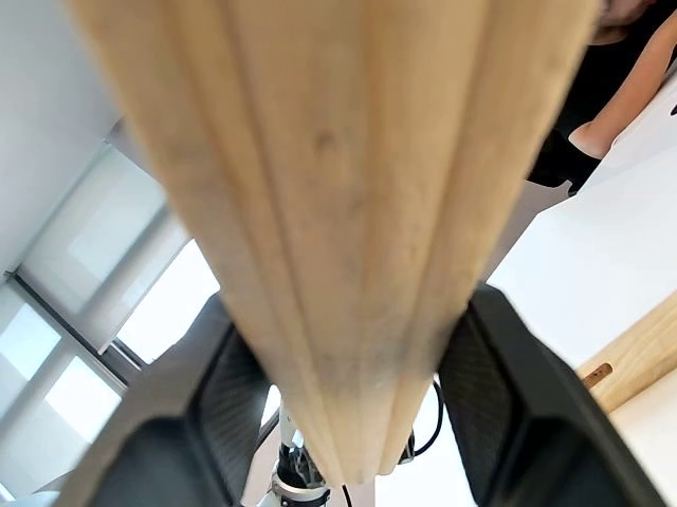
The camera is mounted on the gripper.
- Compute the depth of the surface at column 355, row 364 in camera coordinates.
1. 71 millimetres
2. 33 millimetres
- 1.
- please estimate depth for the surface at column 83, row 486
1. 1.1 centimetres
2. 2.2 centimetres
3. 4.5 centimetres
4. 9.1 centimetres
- 3.
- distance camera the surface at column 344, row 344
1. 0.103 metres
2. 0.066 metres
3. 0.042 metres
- 2.
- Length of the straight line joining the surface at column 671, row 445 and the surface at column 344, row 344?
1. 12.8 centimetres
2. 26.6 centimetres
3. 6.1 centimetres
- 2.
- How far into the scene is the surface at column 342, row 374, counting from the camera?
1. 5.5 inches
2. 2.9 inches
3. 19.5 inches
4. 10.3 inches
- 2.
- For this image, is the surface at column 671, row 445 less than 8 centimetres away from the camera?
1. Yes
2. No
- 2.
